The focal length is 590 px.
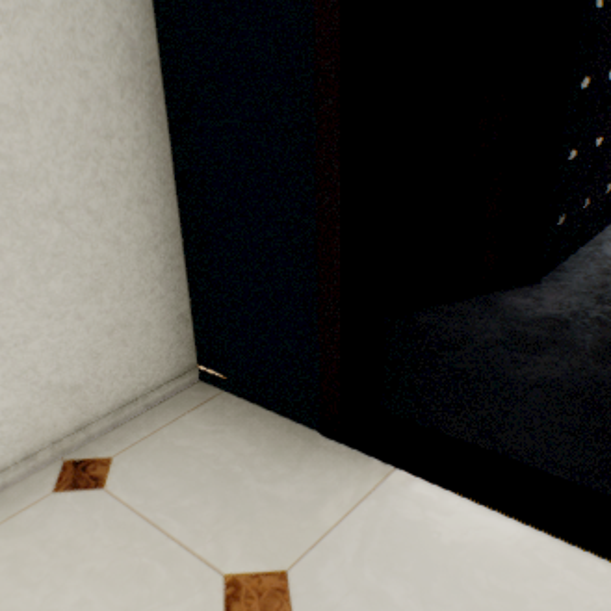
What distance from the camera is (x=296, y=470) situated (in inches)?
71.0

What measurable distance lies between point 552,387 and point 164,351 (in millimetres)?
1411

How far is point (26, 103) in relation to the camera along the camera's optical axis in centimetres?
158

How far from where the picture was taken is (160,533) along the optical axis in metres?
1.55

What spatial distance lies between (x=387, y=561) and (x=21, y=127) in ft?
4.90

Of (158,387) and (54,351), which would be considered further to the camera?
(158,387)

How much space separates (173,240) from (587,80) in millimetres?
2116

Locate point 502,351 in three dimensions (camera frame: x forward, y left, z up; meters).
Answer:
(2.49, -0.77, -0.20)

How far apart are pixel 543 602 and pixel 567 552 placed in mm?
187

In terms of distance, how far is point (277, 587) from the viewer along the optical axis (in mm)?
1391

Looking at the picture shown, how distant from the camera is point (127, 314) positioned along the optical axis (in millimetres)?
1987

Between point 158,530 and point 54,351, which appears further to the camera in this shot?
point 54,351

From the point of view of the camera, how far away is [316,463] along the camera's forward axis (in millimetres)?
1836

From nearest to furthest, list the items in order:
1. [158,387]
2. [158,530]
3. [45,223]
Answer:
1. [158,530]
2. [45,223]
3. [158,387]

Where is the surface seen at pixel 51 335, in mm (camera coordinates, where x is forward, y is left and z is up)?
(1765, 798, -96)

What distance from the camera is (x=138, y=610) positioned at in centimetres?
132

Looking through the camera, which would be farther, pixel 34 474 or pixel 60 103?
pixel 34 474

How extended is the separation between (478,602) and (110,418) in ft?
4.22

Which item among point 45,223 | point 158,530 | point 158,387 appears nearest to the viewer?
point 158,530

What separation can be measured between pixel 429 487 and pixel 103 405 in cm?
111

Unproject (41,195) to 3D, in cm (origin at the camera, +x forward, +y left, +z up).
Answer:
(166, 76, 31)

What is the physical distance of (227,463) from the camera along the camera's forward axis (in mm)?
1837

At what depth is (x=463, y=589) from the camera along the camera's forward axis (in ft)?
4.59
